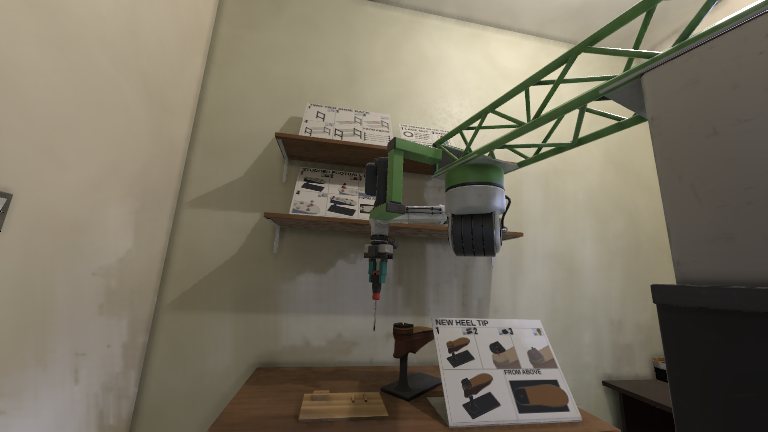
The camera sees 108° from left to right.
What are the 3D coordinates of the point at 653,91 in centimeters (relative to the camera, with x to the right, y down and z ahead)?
(32.3, -14.9, 33.6)

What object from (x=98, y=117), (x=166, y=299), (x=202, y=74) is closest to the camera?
(x=98, y=117)

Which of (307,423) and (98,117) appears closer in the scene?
(307,423)

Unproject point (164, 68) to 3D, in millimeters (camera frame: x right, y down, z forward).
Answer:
(-858, -577, 1094)

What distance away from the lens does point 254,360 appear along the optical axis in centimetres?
118.5

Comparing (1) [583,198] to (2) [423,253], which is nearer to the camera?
(2) [423,253]

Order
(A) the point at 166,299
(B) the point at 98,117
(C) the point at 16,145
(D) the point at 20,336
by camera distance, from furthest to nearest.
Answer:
1. (A) the point at 166,299
2. (B) the point at 98,117
3. (D) the point at 20,336
4. (C) the point at 16,145

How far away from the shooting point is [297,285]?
1.276 metres

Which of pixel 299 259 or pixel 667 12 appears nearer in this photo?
pixel 299 259

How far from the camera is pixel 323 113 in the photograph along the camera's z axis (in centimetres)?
135.3

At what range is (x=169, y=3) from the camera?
3.583 ft

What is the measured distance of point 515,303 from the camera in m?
1.453

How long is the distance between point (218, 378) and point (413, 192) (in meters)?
1.195

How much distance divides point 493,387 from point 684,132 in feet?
2.681

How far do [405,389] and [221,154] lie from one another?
50.54 inches

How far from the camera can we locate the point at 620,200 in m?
1.714

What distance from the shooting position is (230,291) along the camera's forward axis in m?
1.221

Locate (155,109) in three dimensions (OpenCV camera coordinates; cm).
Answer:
(-86.7, -40.4, 106.2)

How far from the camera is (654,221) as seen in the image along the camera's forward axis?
1729 millimetres

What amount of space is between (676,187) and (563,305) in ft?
4.756

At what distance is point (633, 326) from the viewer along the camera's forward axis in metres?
1.553

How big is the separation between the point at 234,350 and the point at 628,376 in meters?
1.974

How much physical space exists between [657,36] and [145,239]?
3062 mm
